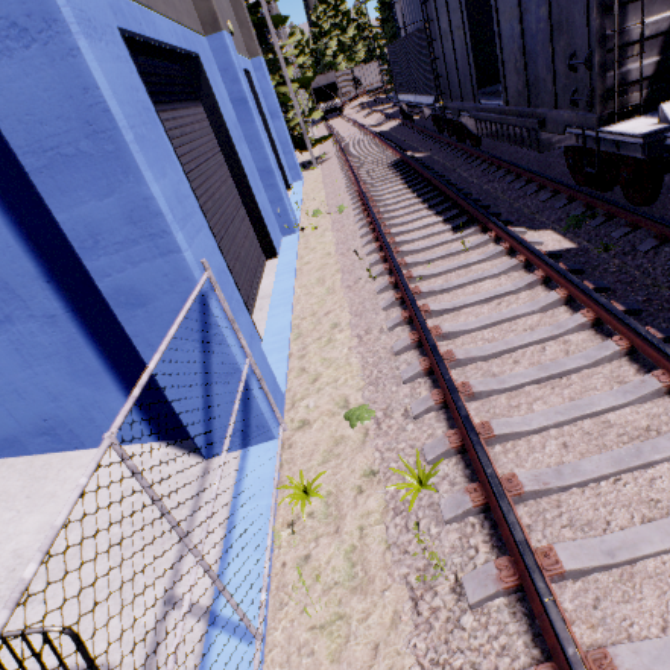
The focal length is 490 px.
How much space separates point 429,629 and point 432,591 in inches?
11.1

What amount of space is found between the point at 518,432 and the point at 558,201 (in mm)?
7459

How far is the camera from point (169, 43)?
360 inches

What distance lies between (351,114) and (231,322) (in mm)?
54575

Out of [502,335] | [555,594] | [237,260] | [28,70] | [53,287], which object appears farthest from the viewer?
[237,260]

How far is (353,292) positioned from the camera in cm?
943

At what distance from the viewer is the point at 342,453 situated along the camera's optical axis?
5322mm

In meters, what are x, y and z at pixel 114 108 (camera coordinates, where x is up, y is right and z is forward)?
(1.84, -1.78, 4.44)

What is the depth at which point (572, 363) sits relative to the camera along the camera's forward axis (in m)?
5.10

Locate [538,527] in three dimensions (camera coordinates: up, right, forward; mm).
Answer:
(-1516, 1607, 3541)

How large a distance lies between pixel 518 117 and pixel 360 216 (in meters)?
4.62

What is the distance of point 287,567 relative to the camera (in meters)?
4.18

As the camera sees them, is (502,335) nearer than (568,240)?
Yes

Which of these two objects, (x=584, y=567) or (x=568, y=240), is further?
(x=568, y=240)

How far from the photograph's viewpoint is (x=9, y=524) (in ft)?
17.6

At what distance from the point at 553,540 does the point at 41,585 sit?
4.58 m

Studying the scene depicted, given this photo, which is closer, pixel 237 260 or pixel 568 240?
pixel 568 240

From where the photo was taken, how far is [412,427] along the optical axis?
5.18 meters

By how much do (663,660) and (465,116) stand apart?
1623 cm

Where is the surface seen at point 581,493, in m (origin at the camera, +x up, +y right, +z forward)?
(-1.30, 2.04, 3.70)

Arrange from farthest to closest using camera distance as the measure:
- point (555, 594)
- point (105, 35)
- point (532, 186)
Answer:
point (532, 186), point (105, 35), point (555, 594)

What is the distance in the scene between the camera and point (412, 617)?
3.36 metres

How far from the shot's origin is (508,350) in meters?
5.79
